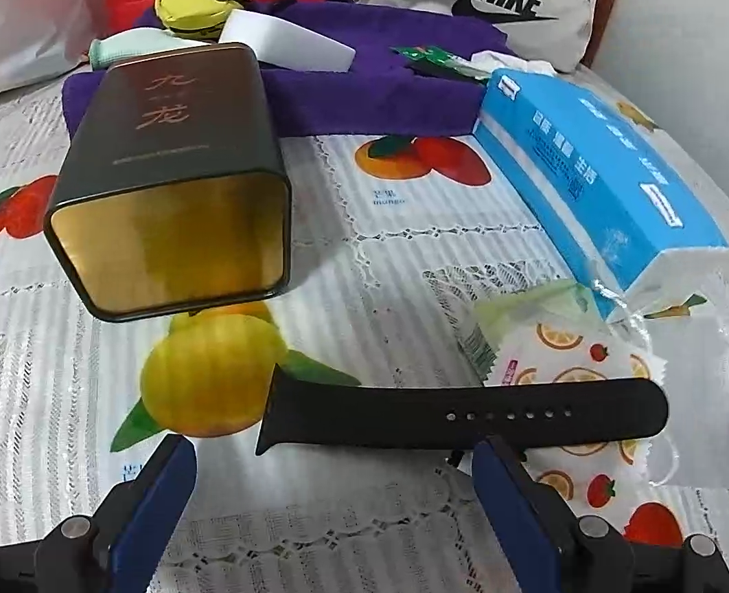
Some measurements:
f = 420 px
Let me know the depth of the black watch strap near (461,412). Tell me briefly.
Close to 124 millimeters.
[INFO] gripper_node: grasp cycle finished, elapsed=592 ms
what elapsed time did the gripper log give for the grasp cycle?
592 ms
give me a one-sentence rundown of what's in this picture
A gripper's two fingers reach over a fruit-print tablecloth holding a black strap, an open dark tin, a blue pack and a fruit-patterned packet, with a purple cloth and other items behind.
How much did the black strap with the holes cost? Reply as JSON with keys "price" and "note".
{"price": null, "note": "can't tell the price from a photo"}
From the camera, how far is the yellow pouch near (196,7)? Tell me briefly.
I'd estimate 212 millimeters.
